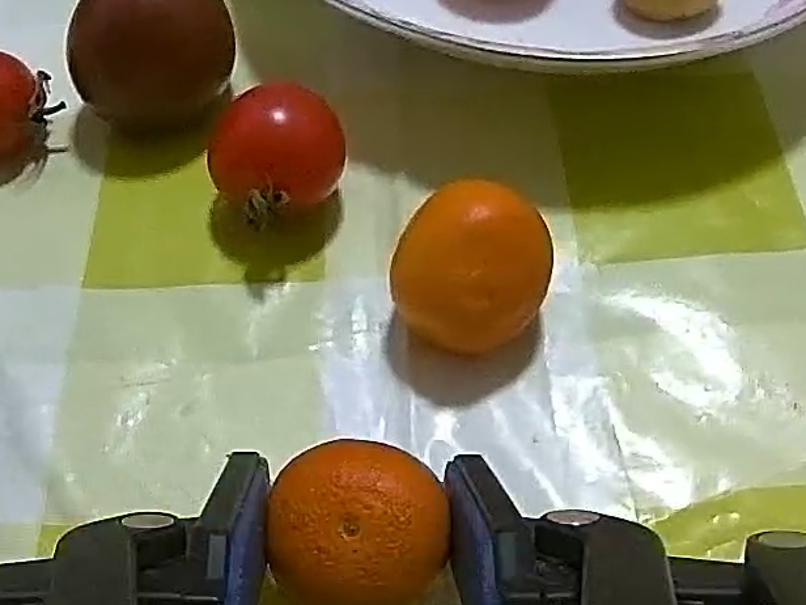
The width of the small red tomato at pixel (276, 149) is 3cm.
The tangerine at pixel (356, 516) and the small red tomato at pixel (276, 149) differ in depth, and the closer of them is the tangerine.
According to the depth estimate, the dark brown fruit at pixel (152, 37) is 22cm from the camera.
